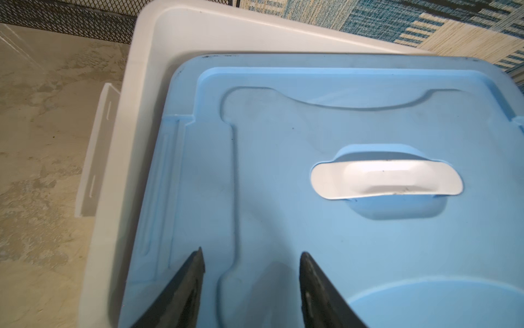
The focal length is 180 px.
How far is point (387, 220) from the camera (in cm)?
12.0
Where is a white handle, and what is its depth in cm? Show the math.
Pixel: (341, 180)
Edges: (386, 160), (387, 194)
Apparent span = √((387 − 386)² + (194 − 160)²) = 34 px
Physical span ≈ 2.5 cm
Depth = focal length × physical span / apparent span = 180 × 2.5 / 34 = 13.2 cm
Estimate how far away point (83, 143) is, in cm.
26.5
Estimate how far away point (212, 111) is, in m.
0.14
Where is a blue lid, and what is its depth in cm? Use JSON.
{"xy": [421, 257], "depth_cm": 11.3}
